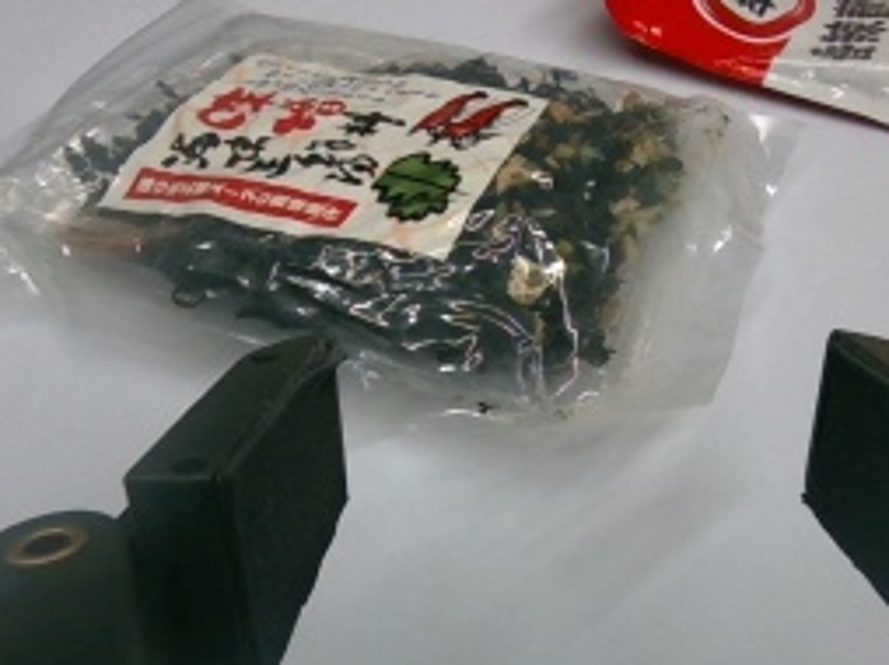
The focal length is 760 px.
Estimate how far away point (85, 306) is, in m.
0.229
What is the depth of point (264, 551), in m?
0.082
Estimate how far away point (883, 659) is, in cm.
17.1
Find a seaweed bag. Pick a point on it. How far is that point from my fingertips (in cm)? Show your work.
Where the fingertips would meet: at (565, 387), depth ≈ 10.8 cm
Seaweed bag: at (477, 211), depth ≈ 21.9 cm
Ahead = object depth - fingertip depth = 21.9 - 10.8 = 11.1 cm
Right of the fingertips ≈ -2.0 cm
Down from the fingertips ≈ -5.6 cm
Total distance = √(ahead² + right² + down²) = √(11.1² + (-2.0)² + (-5.6)²) = 12.6 cm
